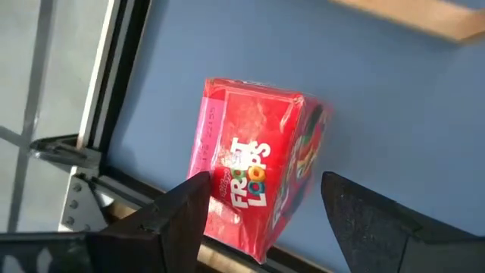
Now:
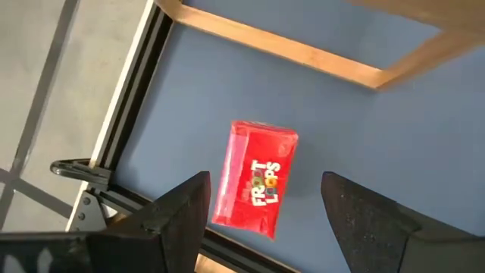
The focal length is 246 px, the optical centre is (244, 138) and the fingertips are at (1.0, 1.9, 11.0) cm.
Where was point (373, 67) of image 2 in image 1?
[459, 7]
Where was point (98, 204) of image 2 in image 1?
[90, 191]
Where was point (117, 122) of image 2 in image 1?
[103, 91]
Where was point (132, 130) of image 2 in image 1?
[123, 100]
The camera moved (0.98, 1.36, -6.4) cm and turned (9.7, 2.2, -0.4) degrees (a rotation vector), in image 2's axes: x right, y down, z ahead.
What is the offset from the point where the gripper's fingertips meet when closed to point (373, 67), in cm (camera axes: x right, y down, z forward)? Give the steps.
Match in image 1: (459, 7)
Lens distortion: small
Without the rotation = (459, 7) rotated by (-9.7, -2.2, 0.4) degrees = (430, 61)
Disparity in x = 430 - 373 = 57 px
Pixels from centre = 430 - 244 = 186 px
Depth = (focal length * move right - pixels from centre * move ahead) / disparity = (246 * 0.98 - 186 * (-6.4)) / 57 = (241.08 - (-1190.4)) / 57 = 1431.48 / 57 = 25.1 cm
Right of the camera = (x - centre x) * depth / focal length = (373 - 244) * 25.1 / 246 = 13.2 cm
Down from the camera = (y - centre y) * depth / focal length = (67 - 138) * 25.1 / 246 = -7.2 cm
Offset = (right, down, depth) - fingertips = (13.2, -7.2, 25.1) - (1.0, 1.9, 11.0) = (12.2, -9.1, 14.1) cm
Would closing now pinch that exact spot? no
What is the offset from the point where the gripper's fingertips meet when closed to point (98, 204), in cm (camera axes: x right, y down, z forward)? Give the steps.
Match in image 1: (90, 191)
Lens distortion: small
Without the rotation = (90, 191) rotated by (-9.7, -2.2, 0.4) degrees = (67, 238)
Disparity in y = 238 - 204 = 34 px
Pixels from centre = 238 - 138 = 100 px
Depth = (focal length * move down - pixels from centre * move ahead) / disparity = (246 * 1.36 - 100 * (-6.4)) / 34 = (334.56 - (-640)) / 34 = 974.56 / 34 = 28.7 cm
Right of the camera: about -17.3 cm
Down from the camera: about 7.7 cm
Offset = (right, down, depth) - fingertips = (-17.3, 7.7, 28.7) - (1.0, 1.9, 11.0) = (-18.3, 5.8, 17.7) cm
Would closing now pinch that exact spot? no
